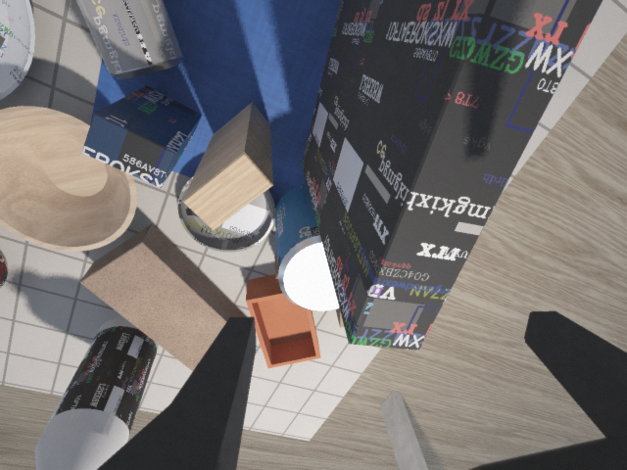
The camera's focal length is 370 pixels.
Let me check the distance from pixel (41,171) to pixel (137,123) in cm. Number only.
15.9
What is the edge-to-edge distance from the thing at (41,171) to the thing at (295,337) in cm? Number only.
13.3
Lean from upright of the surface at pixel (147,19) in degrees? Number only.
48
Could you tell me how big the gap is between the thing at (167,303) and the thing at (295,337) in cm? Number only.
0.9
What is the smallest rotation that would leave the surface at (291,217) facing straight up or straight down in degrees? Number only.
90
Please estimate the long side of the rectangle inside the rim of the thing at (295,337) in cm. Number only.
9.7
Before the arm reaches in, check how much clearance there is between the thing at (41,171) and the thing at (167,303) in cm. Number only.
1.8
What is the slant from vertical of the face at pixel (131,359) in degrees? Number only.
0
